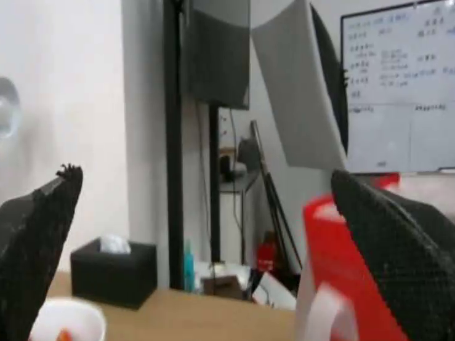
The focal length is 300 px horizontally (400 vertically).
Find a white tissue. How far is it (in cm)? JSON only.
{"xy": [112, 243], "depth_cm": 80.6}
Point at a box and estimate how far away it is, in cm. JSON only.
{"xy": [112, 279], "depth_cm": 74.3}
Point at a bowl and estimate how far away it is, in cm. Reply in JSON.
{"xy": [81, 317], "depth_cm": 54.3}
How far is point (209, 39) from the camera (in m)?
1.045
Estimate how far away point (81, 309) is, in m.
0.548
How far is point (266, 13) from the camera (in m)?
2.739
